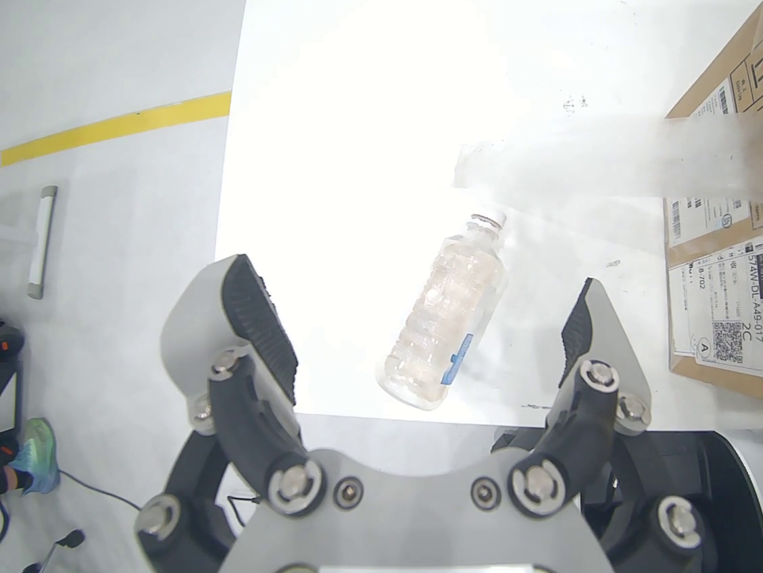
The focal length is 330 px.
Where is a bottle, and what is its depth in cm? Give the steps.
Position in the image: (449, 318)
Edges: (406, 402), (500, 211)
Apparent span = √((500 − 406)² + (402 − 211)²) = 213 px
True span ≈ 18.0 cm
Distance = focal length × true span ÷ apparent span = 330 × 18.0 ÷ 213 = 27.9 cm
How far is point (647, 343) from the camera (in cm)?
28.3
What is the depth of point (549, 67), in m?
0.335
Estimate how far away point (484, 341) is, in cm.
31.1
